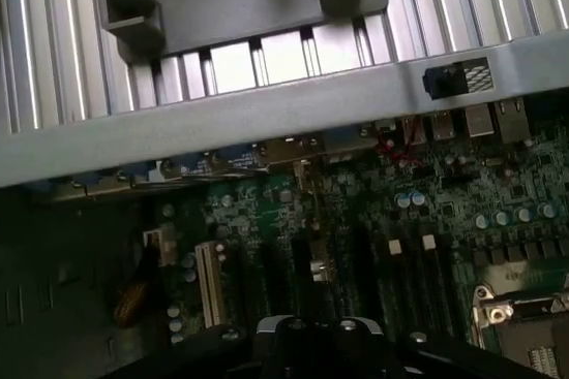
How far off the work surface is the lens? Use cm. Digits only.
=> 29.1
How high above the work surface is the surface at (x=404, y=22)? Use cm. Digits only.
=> 0.0
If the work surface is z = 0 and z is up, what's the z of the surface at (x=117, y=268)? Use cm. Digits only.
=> 5.5
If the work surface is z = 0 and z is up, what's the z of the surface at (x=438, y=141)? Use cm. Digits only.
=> 2.5
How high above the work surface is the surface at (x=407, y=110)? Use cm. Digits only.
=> 16.9
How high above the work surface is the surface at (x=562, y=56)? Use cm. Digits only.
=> 17.0
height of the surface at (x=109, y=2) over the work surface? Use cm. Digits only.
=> 3.9
